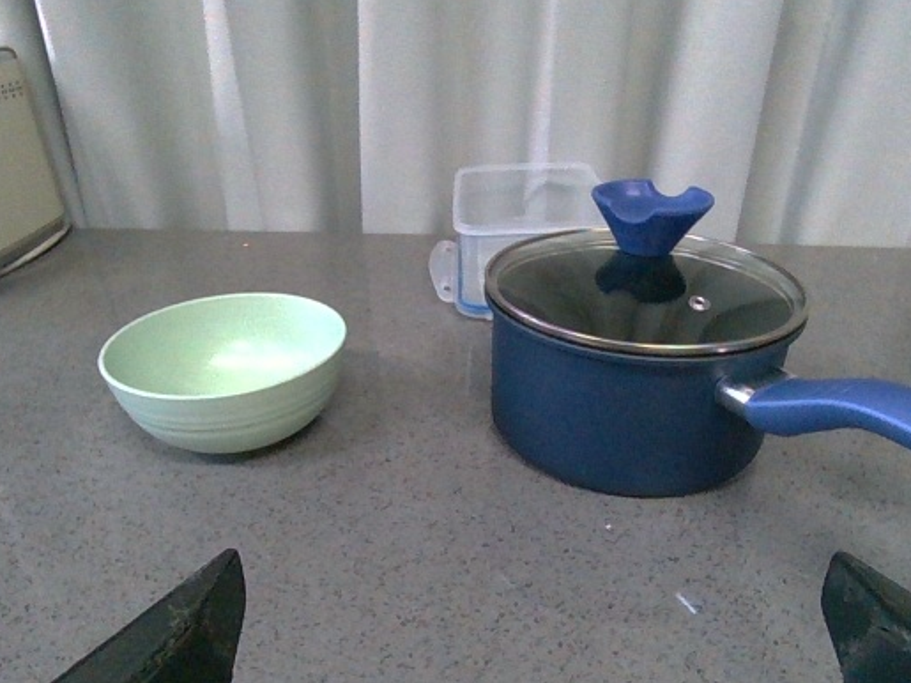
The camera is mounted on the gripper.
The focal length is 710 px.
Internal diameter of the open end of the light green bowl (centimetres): 12.5
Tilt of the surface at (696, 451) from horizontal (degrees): 84
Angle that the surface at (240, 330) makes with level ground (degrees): 71
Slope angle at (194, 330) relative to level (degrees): 70
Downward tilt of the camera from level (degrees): 25
